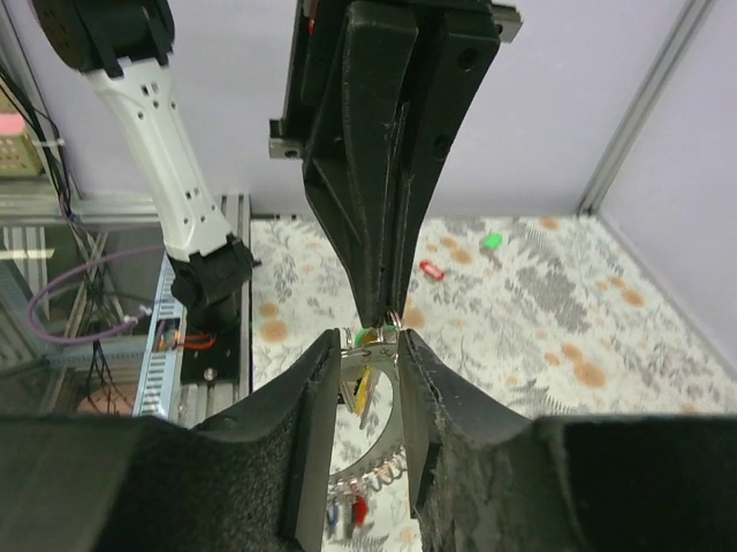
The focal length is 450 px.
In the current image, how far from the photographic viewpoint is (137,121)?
1.353 ft

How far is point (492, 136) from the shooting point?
2.759 feet

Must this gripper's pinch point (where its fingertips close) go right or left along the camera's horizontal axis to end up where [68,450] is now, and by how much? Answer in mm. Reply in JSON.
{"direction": "left", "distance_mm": 22}

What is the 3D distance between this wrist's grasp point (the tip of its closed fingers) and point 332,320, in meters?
0.507

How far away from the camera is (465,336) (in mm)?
662

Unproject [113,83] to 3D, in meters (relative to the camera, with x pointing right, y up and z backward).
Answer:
(-0.225, 0.172, -0.387)

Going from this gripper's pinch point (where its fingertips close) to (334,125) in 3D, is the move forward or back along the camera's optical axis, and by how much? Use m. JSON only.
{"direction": "forward", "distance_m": 0.033}

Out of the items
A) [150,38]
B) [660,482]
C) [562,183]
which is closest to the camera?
[660,482]

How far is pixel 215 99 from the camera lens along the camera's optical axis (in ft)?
2.310

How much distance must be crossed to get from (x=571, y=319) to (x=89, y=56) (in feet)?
2.290

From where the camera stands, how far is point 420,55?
0.157 metres

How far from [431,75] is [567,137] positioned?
0.831 m

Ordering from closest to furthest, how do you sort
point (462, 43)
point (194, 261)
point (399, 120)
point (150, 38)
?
point (462, 43), point (399, 120), point (150, 38), point (194, 261)

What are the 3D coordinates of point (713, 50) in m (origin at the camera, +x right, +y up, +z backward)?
(0.547, 0.372, -0.716)

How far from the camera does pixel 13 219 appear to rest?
72.8 cm

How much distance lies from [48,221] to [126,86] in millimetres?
476

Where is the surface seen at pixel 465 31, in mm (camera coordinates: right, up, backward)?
(30, 81, -145)

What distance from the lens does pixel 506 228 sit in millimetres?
873

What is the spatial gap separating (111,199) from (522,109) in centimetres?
74.6

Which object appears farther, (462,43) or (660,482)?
(462,43)

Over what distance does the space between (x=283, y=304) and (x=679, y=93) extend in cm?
76.4

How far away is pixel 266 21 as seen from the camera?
64.0 centimetres

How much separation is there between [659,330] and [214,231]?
2.272 ft

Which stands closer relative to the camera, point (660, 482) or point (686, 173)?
point (660, 482)

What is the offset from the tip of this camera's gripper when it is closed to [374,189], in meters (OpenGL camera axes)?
(0.002, 0.054, -0.024)

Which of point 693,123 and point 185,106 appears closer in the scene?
point 185,106

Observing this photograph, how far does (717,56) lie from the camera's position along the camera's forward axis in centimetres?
70.8
